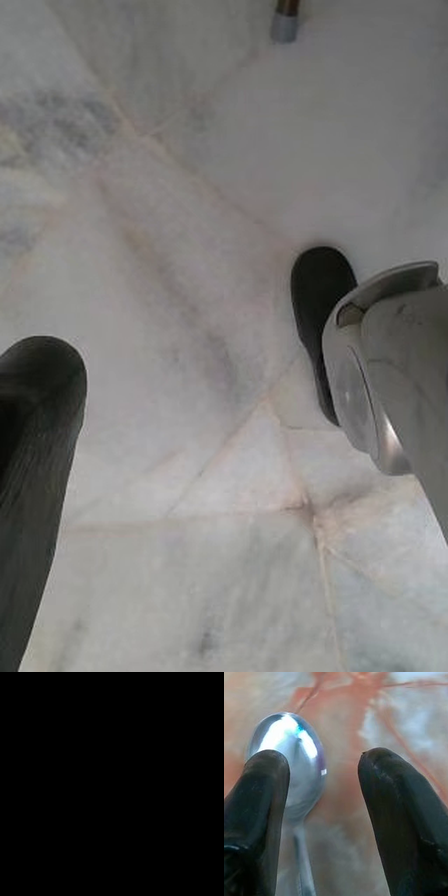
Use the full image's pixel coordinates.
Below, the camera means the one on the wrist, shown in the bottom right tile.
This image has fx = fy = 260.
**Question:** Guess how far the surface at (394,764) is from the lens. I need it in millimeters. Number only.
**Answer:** 79

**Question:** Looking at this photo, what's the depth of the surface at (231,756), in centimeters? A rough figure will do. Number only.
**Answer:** 15

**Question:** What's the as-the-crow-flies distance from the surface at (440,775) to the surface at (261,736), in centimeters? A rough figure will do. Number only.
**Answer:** 11

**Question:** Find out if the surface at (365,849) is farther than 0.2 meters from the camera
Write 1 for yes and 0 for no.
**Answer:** 0

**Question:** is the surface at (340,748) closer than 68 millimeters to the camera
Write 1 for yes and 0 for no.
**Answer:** 0

